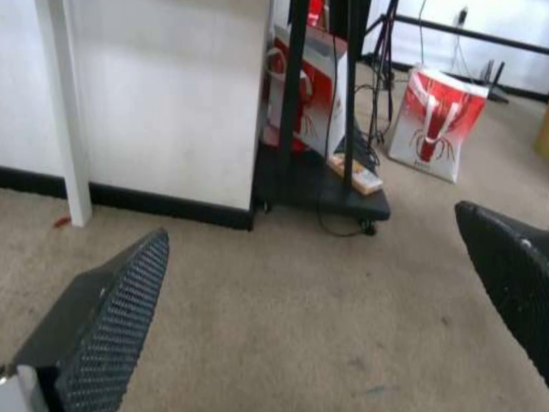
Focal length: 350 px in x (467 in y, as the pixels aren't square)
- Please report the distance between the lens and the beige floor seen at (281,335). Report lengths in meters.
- 0.75 m
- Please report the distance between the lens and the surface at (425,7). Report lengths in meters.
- 2.66 m
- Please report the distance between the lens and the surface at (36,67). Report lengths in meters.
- 0.82 m
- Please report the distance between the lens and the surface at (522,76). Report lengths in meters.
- 2.80 m
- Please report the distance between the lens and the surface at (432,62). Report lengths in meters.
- 2.78 m
